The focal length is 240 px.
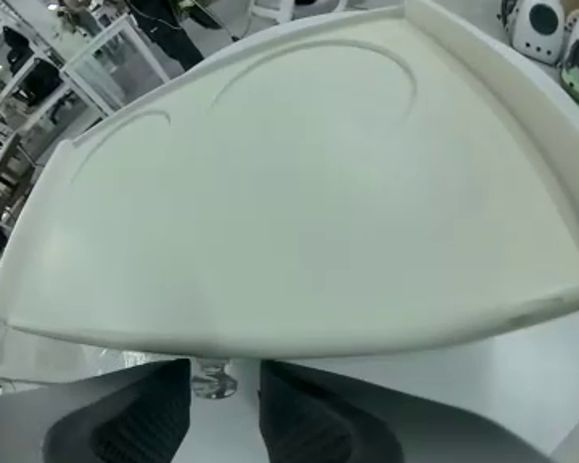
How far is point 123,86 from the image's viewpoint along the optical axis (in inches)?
89.79

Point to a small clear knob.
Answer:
[214,381]

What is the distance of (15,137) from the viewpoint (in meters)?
1.251

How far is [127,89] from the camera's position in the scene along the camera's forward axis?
2.311 metres

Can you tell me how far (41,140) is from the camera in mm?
2014

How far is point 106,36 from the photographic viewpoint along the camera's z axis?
106.7cm

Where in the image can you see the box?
(320, 203)
